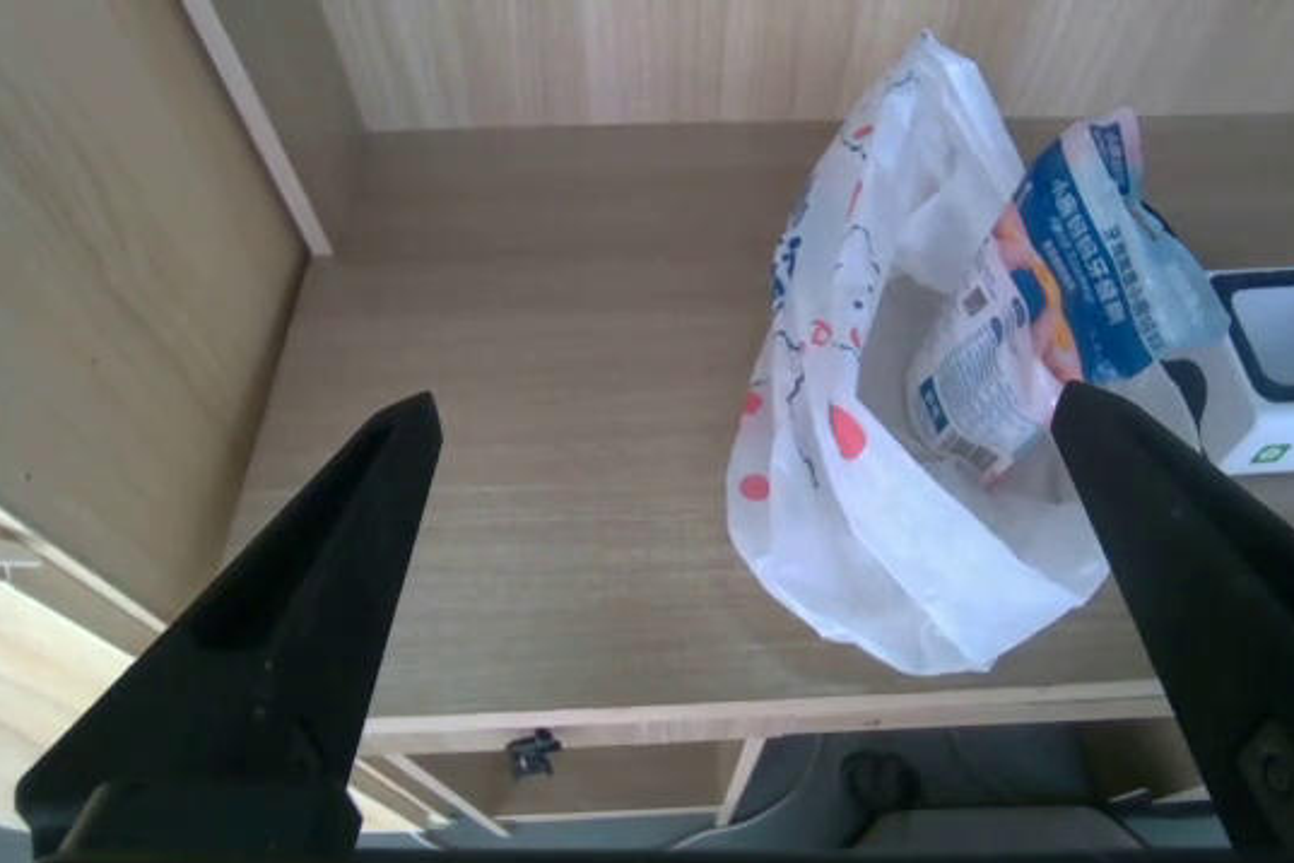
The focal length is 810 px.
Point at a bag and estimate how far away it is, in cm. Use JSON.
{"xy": [928, 565], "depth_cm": 34.5}
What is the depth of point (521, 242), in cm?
54.5
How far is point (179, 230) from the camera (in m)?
0.410
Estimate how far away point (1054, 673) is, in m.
0.386
